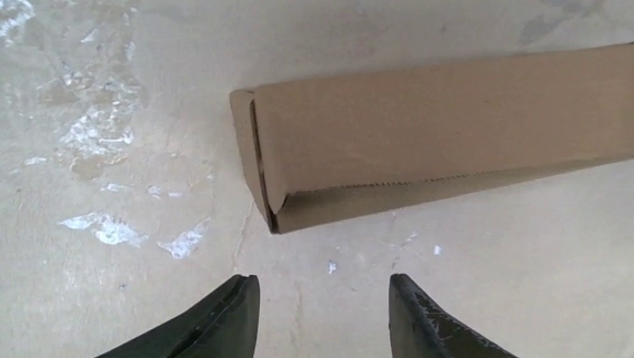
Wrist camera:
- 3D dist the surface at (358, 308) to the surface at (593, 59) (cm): 19
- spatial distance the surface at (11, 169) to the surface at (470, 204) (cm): 26
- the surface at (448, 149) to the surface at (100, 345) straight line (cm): 22
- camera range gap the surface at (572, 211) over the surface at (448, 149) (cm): 16
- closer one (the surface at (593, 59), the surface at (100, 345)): surface at (593, 59)
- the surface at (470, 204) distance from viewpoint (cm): 30
